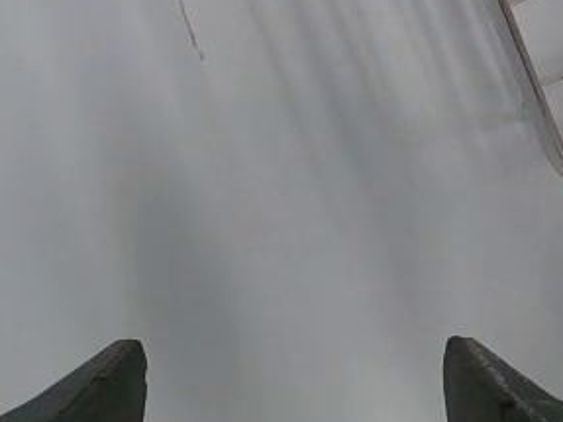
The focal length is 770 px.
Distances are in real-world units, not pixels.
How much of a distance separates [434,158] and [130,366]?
0.608ft

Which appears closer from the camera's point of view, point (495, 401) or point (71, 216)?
point (495, 401)

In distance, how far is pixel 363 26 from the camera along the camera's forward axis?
0.297 metres

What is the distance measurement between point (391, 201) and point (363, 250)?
2.2 cm

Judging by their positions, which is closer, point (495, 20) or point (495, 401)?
point (495, 401)

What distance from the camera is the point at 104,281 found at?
314mm

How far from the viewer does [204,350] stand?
30.8 centimetres

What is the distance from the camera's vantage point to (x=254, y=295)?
1.001 ft

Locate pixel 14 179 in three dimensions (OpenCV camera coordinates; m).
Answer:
(-0.110, -0.013, 0.320)

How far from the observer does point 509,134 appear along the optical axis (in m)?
0.290

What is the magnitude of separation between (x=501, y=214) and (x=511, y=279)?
2.5 cm

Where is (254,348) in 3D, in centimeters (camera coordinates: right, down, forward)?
(-1.1, 5.5, 30.5)

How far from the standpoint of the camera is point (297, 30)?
30.1cm

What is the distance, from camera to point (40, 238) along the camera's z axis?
12.53 inches

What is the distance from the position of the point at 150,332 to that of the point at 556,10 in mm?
200

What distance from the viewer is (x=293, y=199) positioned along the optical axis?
302 mm

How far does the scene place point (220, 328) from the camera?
0.307m

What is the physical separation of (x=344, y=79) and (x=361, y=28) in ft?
0.066

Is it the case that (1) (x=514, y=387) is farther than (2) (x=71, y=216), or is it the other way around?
(2) (x=71, y=216)

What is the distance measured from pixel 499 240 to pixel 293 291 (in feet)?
0.269

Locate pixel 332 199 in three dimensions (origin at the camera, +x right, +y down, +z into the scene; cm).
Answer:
(2.0, -0.4, 30.0)
